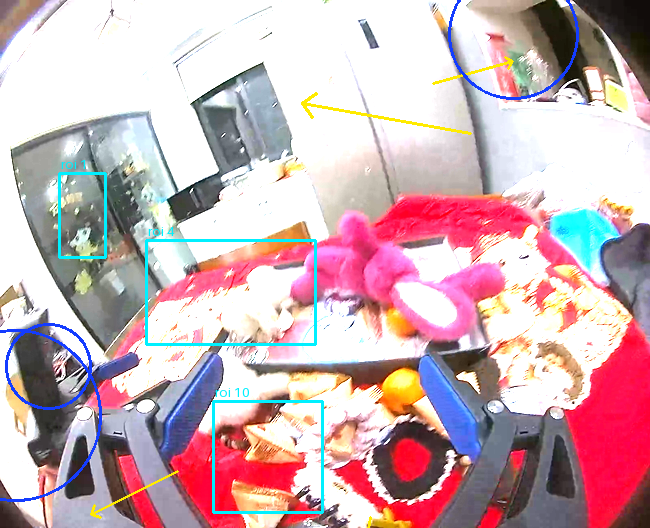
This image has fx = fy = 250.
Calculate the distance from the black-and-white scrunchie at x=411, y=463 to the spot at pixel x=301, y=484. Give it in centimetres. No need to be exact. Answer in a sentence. It's about 8cm.
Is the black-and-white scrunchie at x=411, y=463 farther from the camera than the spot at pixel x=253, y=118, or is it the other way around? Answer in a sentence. It would be the spot at pixel x=253, y=118.
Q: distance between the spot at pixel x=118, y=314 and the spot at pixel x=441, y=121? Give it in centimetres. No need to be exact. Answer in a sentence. That's roughly 234cm.
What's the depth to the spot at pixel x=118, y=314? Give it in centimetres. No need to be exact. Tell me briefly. About 139cm.
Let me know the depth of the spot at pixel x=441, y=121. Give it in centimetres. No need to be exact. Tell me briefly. 90cm or so.
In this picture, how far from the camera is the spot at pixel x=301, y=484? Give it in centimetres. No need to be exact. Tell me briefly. Approximately 13cm.
